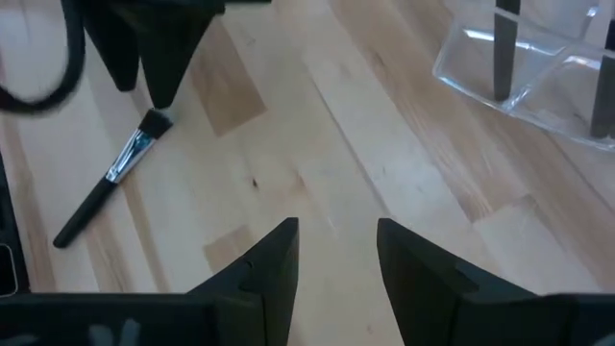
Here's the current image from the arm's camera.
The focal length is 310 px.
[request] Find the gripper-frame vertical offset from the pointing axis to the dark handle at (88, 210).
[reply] 0.058 m down
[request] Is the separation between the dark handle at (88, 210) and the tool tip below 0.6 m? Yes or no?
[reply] yes
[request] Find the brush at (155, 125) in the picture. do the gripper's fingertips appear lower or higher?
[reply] lower
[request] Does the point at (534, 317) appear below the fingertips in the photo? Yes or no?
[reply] yes
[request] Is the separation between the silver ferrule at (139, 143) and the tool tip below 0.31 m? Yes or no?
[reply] yes
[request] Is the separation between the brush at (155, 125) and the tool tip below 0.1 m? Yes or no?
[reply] no
